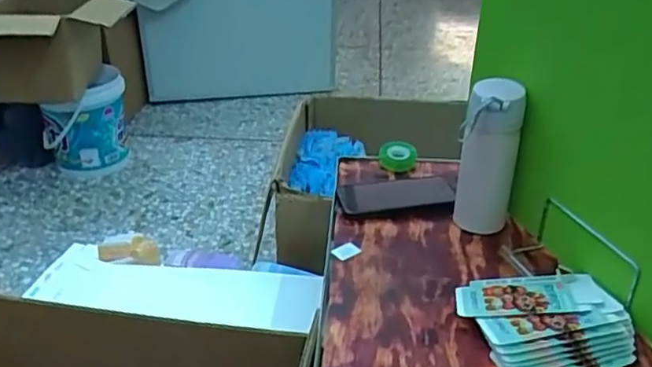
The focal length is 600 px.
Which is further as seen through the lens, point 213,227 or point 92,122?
point 92,122

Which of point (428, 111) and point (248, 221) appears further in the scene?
point (248, 221)

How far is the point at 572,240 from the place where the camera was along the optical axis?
2.370 feet

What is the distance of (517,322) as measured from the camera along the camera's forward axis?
0.62 meters

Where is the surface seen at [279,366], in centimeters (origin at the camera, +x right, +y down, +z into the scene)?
(-5.8, 22.7, 74.6)

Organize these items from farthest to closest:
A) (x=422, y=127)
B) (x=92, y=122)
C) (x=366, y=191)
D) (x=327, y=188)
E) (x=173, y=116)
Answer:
1. (x=173, y=116)
2. (x=92, y=122)
3. (x=422, y=127)
4. (x=327, y=188)
5. (x=366, y=191)

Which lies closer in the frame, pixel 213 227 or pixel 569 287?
pixel 569 287

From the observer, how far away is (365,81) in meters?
2.81

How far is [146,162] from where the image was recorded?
92.51 inches

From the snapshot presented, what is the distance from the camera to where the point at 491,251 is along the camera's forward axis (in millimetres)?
752

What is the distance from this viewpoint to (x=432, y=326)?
65.1 cm

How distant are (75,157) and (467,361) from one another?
1.90 metres

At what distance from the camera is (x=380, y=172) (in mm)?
925

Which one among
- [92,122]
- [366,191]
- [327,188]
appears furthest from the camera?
[92,122]

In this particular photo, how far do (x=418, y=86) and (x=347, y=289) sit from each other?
6.777 feet

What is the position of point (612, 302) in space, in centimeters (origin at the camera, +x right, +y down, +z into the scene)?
(29.8, 12.5, 63.5)

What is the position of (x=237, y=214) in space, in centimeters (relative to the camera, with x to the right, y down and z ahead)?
(-28.7, 10.0, 196.4)

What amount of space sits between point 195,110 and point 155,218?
831 millimetres

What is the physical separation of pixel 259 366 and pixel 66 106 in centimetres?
150.3

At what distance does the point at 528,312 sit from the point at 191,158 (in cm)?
184.9

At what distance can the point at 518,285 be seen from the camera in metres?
0.68

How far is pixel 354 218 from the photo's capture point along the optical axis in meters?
0.82
